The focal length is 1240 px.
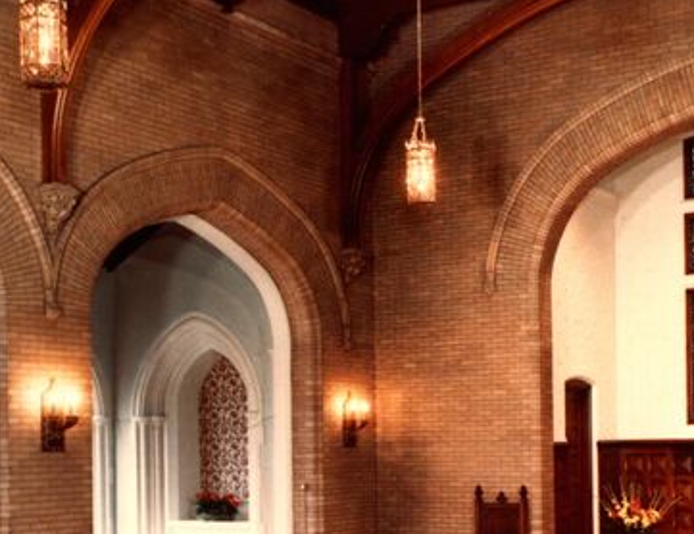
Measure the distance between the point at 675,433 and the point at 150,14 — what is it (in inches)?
331

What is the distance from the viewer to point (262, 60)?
43.9 ft

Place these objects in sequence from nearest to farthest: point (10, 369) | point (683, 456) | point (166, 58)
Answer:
point (10, 369)
point (166, 58)
point (683, 456)

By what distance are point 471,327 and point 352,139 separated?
260 centimetres

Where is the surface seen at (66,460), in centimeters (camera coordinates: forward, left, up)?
(1076, 240, -167)

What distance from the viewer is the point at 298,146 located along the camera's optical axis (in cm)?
1375

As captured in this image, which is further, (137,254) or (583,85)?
(137,254)

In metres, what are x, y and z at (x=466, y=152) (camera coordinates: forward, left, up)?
(13.88, -1.34, 1.27)

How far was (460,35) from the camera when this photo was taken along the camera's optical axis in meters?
13.8

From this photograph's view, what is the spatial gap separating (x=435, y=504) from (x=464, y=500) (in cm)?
35

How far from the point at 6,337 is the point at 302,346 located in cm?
405

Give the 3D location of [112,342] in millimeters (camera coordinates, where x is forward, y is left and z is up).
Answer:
(17044, 3166, -1044)

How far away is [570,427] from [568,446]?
298mm

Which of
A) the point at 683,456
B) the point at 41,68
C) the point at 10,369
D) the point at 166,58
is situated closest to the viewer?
the point at 41,68

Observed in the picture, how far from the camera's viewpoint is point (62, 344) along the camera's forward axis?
1078 centimetres

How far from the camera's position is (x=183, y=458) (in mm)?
17016

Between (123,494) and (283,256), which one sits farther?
(123,494)

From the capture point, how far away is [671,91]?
495 inches

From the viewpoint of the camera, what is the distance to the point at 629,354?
16.0 metres

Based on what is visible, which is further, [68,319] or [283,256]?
[283,256]

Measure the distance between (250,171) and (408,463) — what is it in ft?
12.3

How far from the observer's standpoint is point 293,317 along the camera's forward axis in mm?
13631

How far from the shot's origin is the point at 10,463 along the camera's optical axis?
10.2 meters
